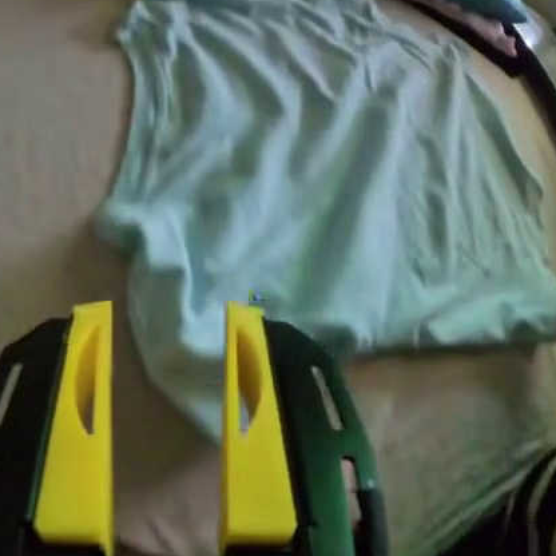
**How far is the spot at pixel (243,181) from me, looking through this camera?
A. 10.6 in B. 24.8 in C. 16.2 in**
A. 10.6 in

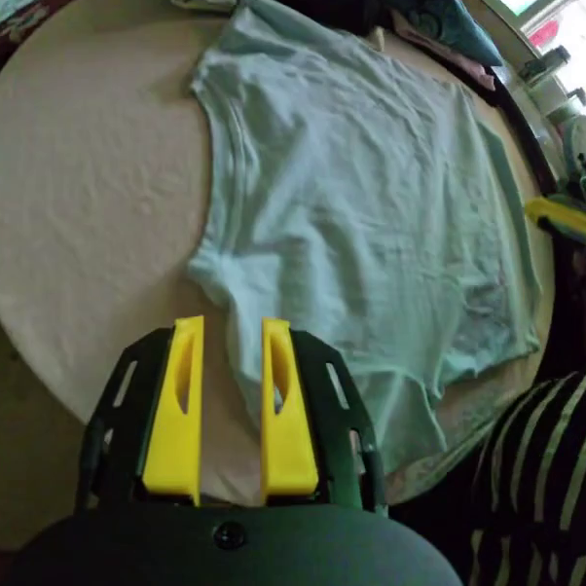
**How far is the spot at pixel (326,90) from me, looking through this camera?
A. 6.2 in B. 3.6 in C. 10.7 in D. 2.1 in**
C. 10.7 in

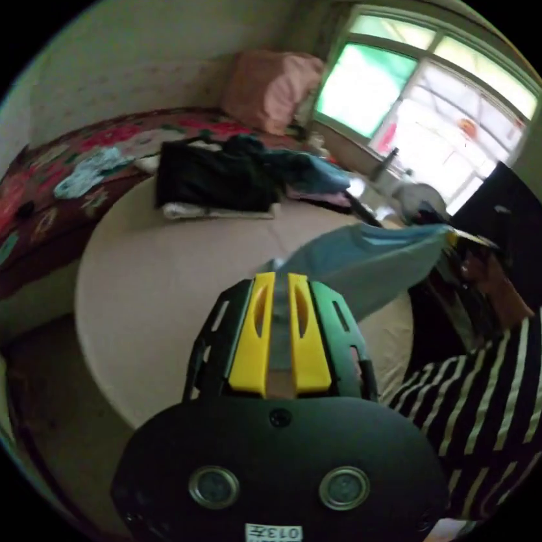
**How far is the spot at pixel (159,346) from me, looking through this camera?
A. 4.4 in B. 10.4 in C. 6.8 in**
B. 10.4 in

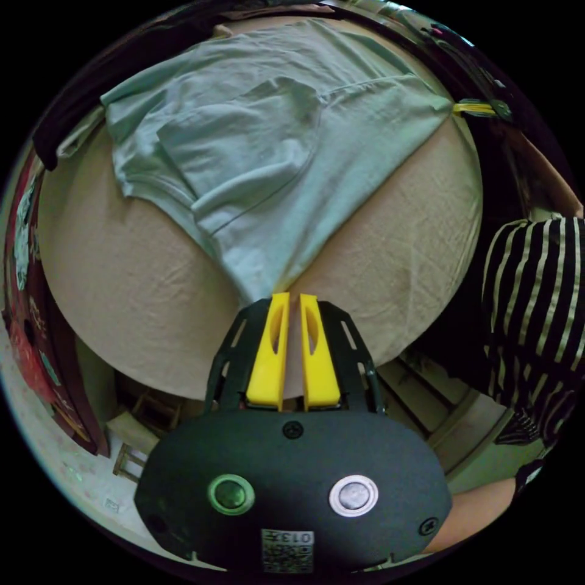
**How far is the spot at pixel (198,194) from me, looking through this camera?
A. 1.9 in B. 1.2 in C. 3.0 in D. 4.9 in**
D. 4.9 in

